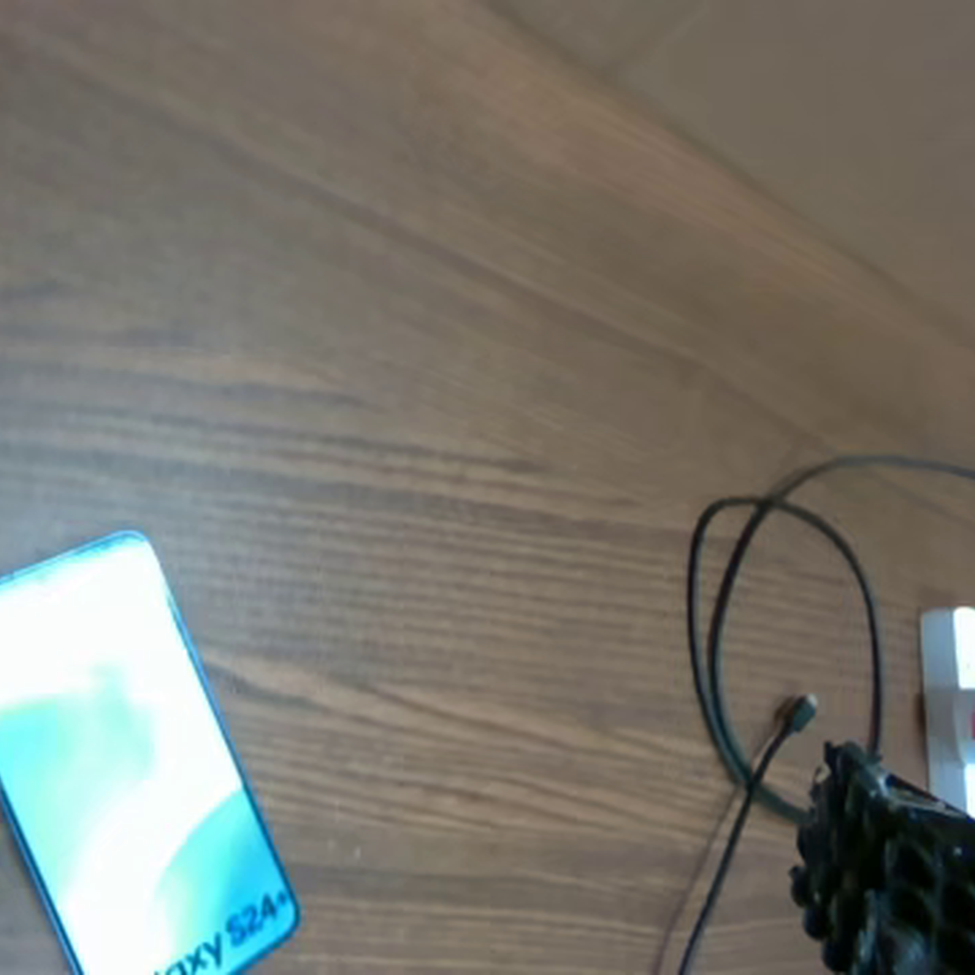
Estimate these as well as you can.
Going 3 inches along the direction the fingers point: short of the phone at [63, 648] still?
Yes
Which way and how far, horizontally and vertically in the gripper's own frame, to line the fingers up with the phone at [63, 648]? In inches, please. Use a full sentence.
The alignment correction needed for the phone at [63, 648] in the gripper frame is 4.5 inches to the left and 4.2 inches down.
